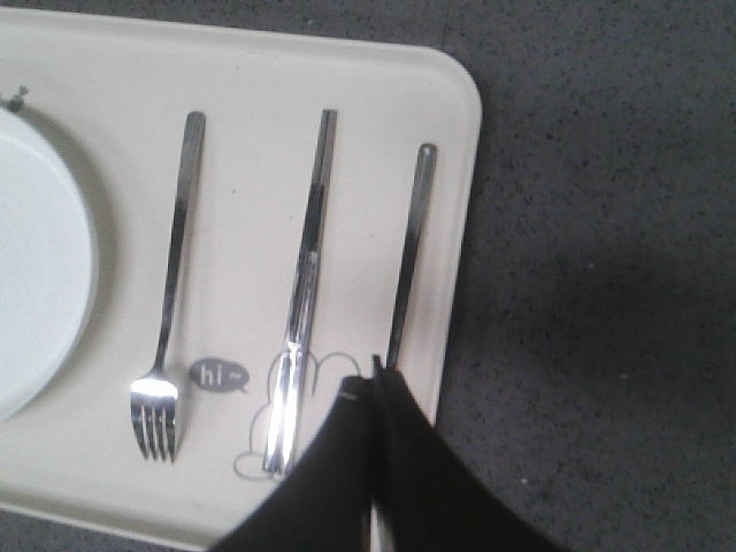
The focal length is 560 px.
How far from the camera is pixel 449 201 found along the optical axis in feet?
0.93

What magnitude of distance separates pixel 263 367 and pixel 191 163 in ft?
0.37

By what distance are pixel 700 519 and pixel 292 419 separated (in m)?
0.20

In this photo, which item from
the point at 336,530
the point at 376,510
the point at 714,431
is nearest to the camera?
the point at 336,530

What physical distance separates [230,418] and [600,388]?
0.603 feet

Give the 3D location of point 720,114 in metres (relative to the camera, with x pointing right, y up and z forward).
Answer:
(0.171, 0.071, 0.274)

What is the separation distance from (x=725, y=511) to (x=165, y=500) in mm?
271

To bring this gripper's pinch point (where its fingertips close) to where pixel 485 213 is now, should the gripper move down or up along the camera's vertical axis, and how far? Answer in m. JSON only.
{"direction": "up", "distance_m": 0.057}

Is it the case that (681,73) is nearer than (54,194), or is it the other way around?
(681,73)

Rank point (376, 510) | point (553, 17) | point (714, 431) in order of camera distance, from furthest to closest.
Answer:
point (553, 17), point (714, 431), point (376, 510)

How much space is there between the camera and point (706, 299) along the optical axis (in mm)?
269

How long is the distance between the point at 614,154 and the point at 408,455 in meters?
0.24

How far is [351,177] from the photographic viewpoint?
292 millimetres

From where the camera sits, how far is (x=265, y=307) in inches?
11.56

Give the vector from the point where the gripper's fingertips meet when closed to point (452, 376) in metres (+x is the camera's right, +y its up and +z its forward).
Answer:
(0.041, -0.024, 0.164)

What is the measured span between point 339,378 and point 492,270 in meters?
0.09

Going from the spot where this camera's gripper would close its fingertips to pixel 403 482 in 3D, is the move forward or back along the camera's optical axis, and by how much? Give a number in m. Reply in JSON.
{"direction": "back", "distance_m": 0.041}

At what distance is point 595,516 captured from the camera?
269 mm

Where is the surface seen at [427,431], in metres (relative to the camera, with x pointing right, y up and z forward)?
(0.010, -0.026, 0.089)

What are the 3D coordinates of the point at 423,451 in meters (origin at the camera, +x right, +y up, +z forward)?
(0.009, -0.027, 0.083)

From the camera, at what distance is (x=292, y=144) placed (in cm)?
29.7

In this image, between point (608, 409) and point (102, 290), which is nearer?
point (608, 409)

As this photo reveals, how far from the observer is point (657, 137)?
0.28 m

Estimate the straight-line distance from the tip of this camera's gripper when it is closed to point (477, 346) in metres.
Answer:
0.17

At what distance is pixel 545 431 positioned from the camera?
274mm

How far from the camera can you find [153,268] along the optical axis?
0.989 ft

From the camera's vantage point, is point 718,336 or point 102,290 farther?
point 102,290
